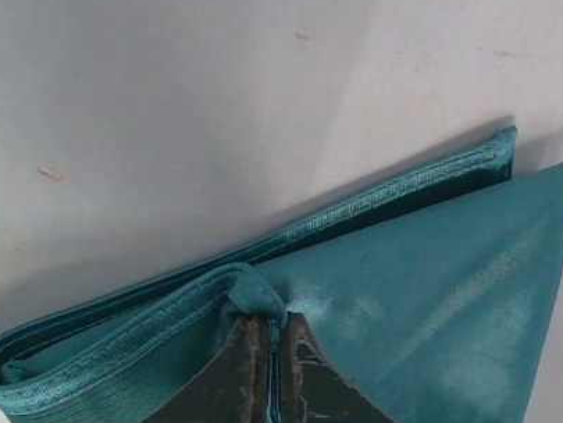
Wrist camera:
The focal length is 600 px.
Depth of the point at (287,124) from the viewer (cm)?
13.0 centimetres
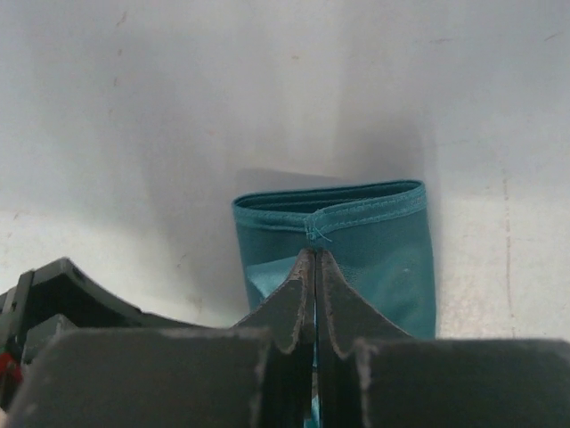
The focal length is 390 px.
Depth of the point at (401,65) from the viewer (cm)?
14.6 centimetres
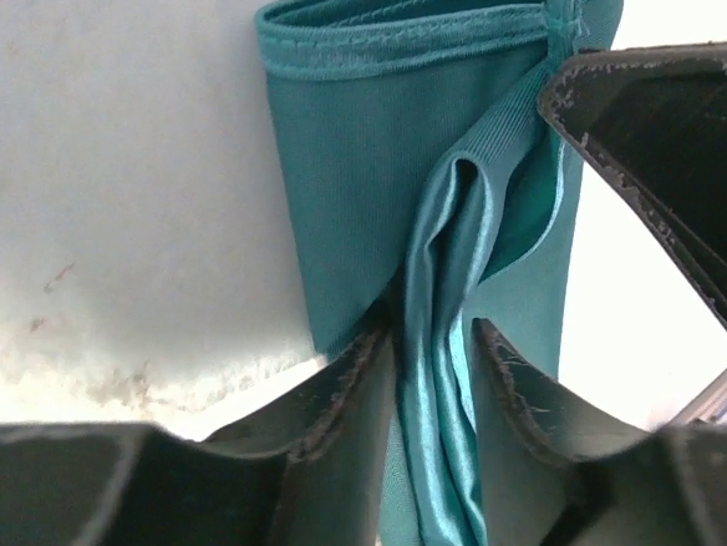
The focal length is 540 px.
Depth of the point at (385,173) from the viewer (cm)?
11.8 centimetres
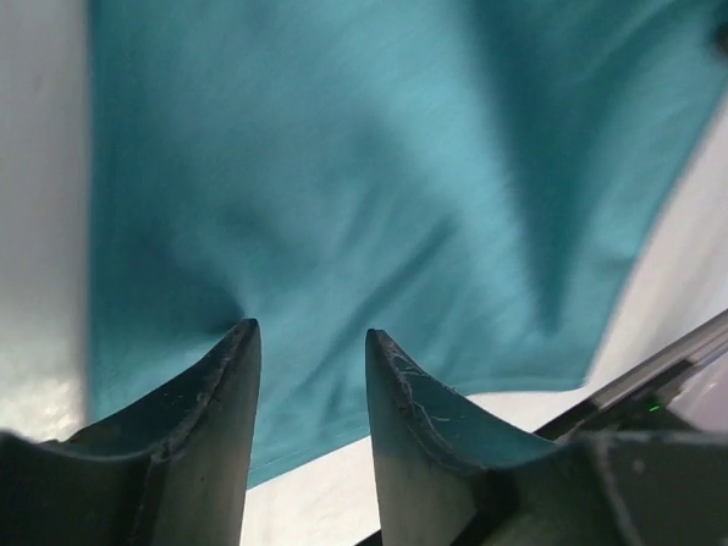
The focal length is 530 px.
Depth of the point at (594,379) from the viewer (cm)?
41.0 centimetres
